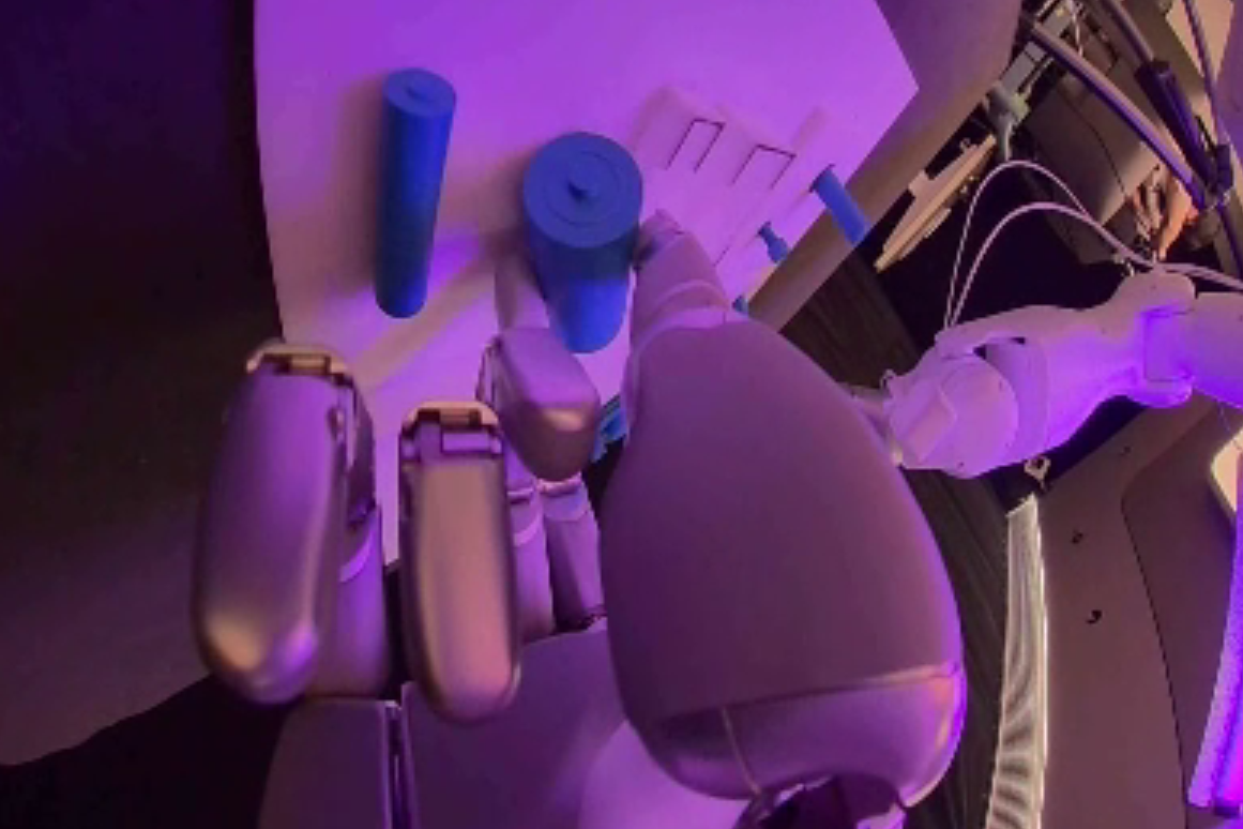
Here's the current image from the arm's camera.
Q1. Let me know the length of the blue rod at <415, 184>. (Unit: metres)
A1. ~0.048 metres

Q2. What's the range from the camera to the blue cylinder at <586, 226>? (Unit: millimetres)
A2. ~107 millimetres

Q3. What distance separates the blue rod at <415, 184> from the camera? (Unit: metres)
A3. ~0.076 metres

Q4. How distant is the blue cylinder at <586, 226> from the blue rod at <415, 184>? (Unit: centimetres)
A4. ~4.4 centimetres

